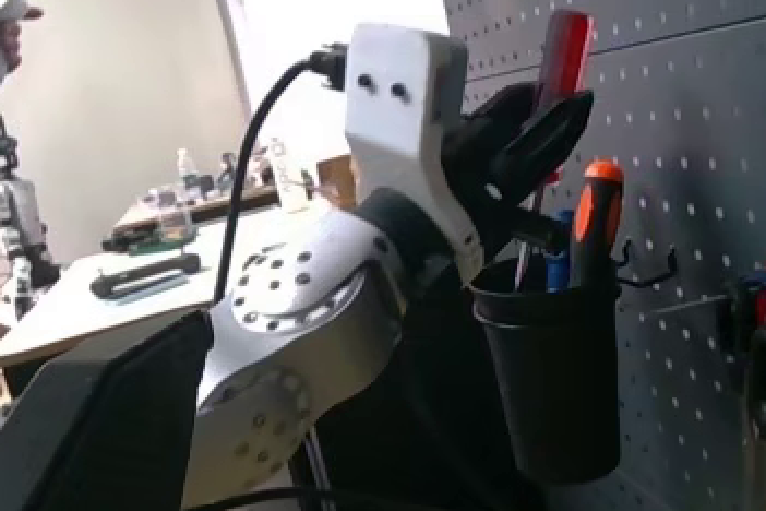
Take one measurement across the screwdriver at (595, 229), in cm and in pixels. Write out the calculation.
Real size ≈ 6.7 cm
Opposite edges: (587, 285), (607, 159)
Size in the image = √((607 - 587)² + (285 - 159)²) = 128 px
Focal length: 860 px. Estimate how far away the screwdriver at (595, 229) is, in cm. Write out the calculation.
Distance = focal length × real size / size in the image = 860 × 6.7 / 128 = 45.0 cm
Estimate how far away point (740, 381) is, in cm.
41.0
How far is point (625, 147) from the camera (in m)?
0.466
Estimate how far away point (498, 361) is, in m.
0.456
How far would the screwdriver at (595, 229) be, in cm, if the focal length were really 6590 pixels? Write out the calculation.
Distance = focal length × real size / size in the image = 6590 × 6.7 / 128 = 344.9 cm
